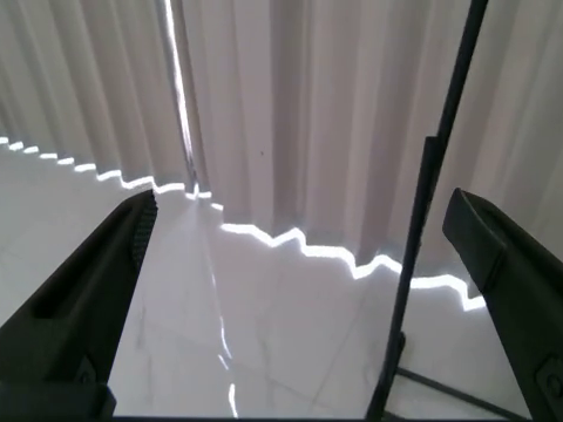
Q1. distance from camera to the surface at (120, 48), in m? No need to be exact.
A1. 1.40

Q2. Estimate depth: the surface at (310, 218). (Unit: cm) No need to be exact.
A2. 142

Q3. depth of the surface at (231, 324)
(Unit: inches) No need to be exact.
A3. 47

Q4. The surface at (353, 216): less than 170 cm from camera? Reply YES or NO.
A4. YES

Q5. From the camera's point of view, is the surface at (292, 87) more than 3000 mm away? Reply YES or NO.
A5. NO

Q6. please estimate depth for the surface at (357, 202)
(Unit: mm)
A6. 1300

